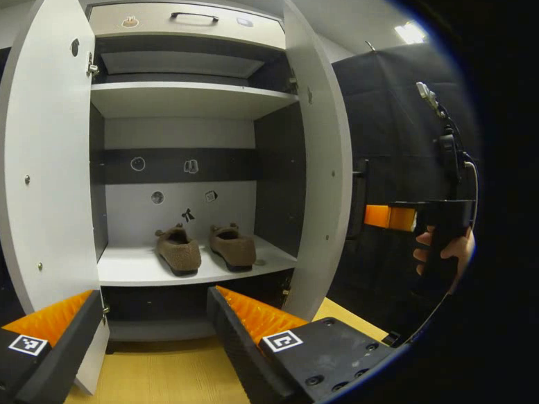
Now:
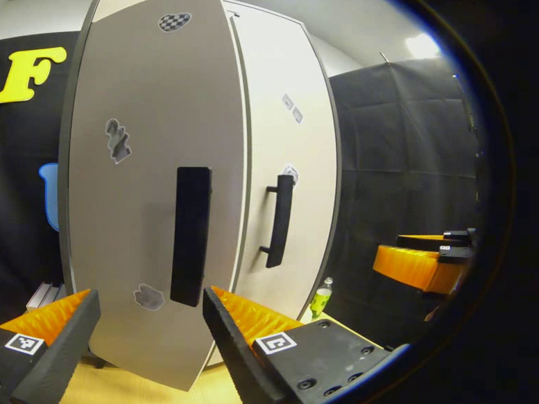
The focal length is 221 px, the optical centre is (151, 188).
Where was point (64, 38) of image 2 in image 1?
hidden
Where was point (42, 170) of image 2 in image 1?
hidden
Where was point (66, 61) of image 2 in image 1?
hidden
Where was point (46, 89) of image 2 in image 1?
hidden
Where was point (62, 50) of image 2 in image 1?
hidden
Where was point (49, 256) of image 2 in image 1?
hidden
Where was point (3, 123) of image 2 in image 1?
hidden
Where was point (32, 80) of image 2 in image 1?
hidden
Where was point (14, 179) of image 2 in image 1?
hidden
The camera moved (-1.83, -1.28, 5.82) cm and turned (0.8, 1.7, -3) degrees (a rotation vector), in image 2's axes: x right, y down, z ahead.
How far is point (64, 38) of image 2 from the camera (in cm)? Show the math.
Match in image 1: hidden, so can't triangulate
Depth: about 74.5 cm
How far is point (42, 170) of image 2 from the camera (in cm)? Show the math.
Match in image 1: hidden, so can't triangulate
Depth: about 79.2 cm
